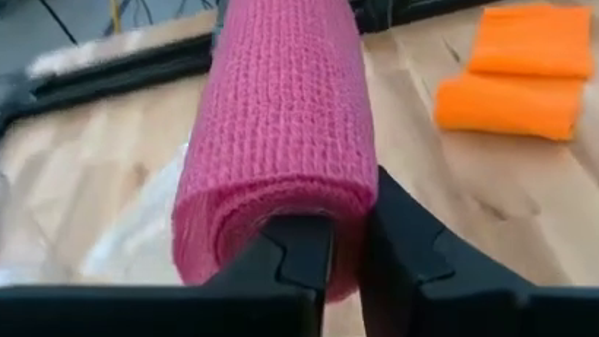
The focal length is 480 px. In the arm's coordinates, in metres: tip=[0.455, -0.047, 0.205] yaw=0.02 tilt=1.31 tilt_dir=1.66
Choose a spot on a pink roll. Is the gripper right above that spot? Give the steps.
Pink roll: at (282, 140)
Going straight down, the gripper lands at: (341, 192)
Gap right in the image ≈ -0.005 m
Gap up in the image ≈ -0.012 m (as if seen from straight overhead; perspective puts the point's pixel above the landing spot)
Image right, in the arm's axes = (cos(yaw), sin(yaw)) = (cos(0.02), sin(0.02)) = (1.000, 0.020)
Image up, in the arm's axes = (-sin(yaw), cos(yaw)) = (-0.020, 1.000)
Move = gap right · image right + gap up · image up = -0.005 · (1.000, 0.020) + (-0.012) · (-0.020, 1.000) = (-0.005, -0.012) m
Goal = tip + move = (0.455, -0.047) + (-0.005, -0.012) = (0.450, -0.059) m
Length of the move = √((-0.005)² + (-0.012)²) = 0.013 m
Lined up (within 0.02 m)? 0.013 < 0.02, so yes
